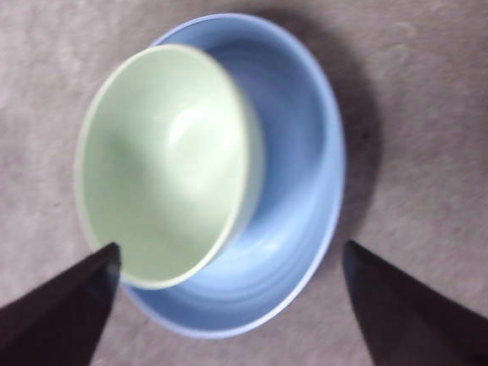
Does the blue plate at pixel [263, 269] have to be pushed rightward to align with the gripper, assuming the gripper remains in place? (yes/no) No.
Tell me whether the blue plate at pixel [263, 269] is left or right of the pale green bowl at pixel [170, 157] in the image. Right.
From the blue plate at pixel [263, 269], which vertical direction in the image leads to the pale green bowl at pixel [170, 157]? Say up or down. Up.
